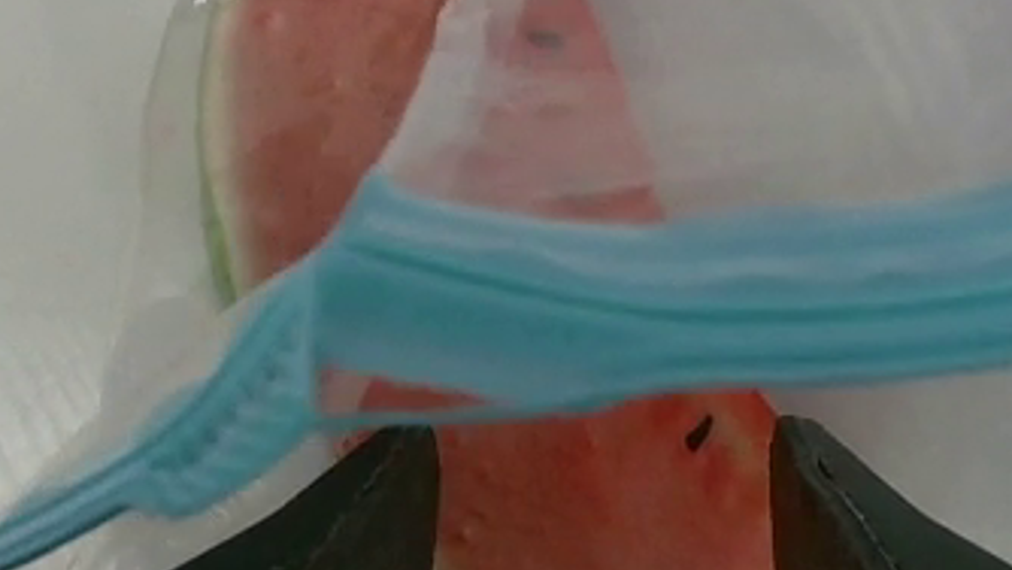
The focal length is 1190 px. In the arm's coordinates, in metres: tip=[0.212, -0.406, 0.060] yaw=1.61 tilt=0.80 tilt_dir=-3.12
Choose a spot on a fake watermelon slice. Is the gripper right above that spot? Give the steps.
Fake watermelon slice: pixel (607, 538)
Where the gripper would land: (598, 438)
Offset right in the image ≈ 0.001 m
Offset up in the image ≈ -0.013 m
Image right, in the arm's axes = (cos(yaw), sin(yaw)) = (cos(1.61), sin(1.61)) = (-0.039, 0.999)
Image up, in the arm's axes = (-sin(yaw), cos(yaw)) = (-0.999, -0.039)
Move = offset right × image right + offset up × image up = 0.001 × (-0.039, 0.999) + (-0.013) × (-0.999, -0.039) = (0.013, 0.002) m
Goal = tip + move = (0.212, -0.406) + (0.013, 0.002) = (0.225, -0.404) m
Length of the move = √(0.013² + 0.002²) = 0.013 m
Lined up (within 0.02 m)? 0.013 < 0.02, so yes
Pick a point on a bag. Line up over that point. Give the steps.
Bag: pixel (1010, 92)
Where the gripper would land: (598, 438)
Offset right in the image ≈ 0.065 m
Offset up in the image ≈ 0.048 m
Image right, in the arm's axes = (cos(yaw), sin(yaw)) = (cos(1.61), sin(1.61)) = (-0.039, 0.999)
Image up, in the arm's axes = (-sin(yaw), cos(yaw)) = (-0.999, -0.039)
Move = offset right × image right + offset up × image up = 0.065 × (-0.039, 0.999) + 0.048 × (-0.999, -0.039) = (-0.050, 0.063) m
Goal = tip + move = (0.212, -0.406) + (-0.050, 0.063) = (0.162, -0.343) m
Length of the move = √((-0.050)² + 0.063²) = 0.080 m
Lined up before the move (within 0.02 m)? 0.080 ≥ 0.02, so no
